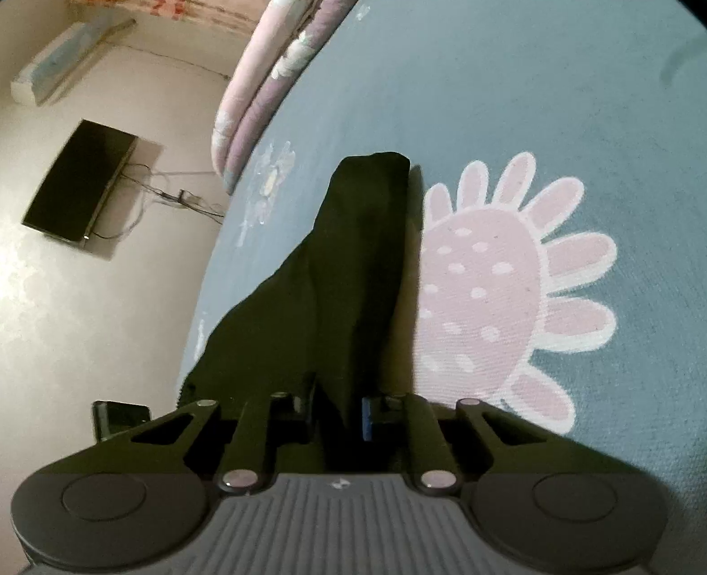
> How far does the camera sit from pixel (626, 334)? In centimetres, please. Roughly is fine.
It's roughly 6 cm from the lens.
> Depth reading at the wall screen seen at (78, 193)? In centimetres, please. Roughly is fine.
Approximately 121 cm.
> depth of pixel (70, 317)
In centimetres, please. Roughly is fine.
It's 117 cm away.
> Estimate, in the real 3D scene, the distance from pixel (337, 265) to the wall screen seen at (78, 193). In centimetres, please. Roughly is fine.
It comes to 180 cm.
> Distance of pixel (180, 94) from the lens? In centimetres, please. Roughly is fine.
Depth: 175 cm.
